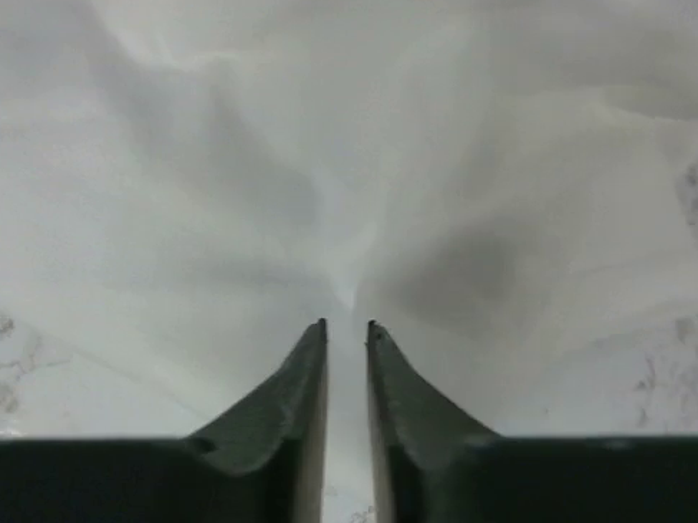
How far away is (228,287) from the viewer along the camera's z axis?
0.177m

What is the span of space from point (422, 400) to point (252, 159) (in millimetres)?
102

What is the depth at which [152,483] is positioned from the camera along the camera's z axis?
3.3 centimetres

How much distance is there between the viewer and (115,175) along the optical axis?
170 millimetres

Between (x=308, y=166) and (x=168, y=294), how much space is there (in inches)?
2.35

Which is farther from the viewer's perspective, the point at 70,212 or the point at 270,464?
the point at 70,212

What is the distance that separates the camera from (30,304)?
0.601 feet

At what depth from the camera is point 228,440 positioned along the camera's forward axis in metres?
0.076

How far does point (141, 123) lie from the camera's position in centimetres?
16.7

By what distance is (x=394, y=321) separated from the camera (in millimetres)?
187

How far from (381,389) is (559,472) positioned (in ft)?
0.224

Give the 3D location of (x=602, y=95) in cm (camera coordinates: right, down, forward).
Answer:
(7.6, -5.0, 16.6)

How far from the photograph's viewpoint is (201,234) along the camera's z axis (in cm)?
17.2

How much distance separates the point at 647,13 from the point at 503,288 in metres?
0.091

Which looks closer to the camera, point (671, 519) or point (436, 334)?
point (671, 519)

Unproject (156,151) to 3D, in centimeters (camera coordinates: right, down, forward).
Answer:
(-5.7, -3.3, 16.7)

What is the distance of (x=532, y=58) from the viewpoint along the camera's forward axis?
0.166 meters

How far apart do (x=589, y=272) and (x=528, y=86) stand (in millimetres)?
61

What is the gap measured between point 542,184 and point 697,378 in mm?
83

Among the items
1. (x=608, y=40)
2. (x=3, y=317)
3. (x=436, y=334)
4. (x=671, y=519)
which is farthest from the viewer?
(x=3, y=317)

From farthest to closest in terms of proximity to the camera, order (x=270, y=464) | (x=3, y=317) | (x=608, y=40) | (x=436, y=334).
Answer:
1. (x=3, y=317)
2. (x=436, y=334)
3. (x=608, y=40)
4. (x=270, y=464)

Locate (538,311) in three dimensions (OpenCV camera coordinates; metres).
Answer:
(0.061, 0.016, 0.181)

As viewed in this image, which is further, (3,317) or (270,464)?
(3,317)
